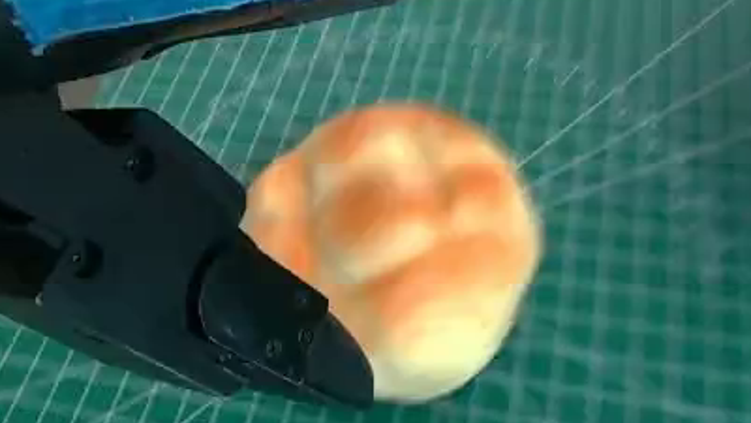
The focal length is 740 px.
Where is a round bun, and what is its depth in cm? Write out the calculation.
Position in the image: (393, 245)
Endpoints: (323, 122), (499, 350)
Size in the image = sqrt((499 - 323)^2 + (350 - 122)^2) = 288 px
True size: about 7.1 cm
Depth = focal length * true size / size in the image = 740 * 7.1 / 288 = 18.2 cm
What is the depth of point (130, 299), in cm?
8.0
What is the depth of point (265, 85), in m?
0.260
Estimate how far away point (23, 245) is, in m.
0.075
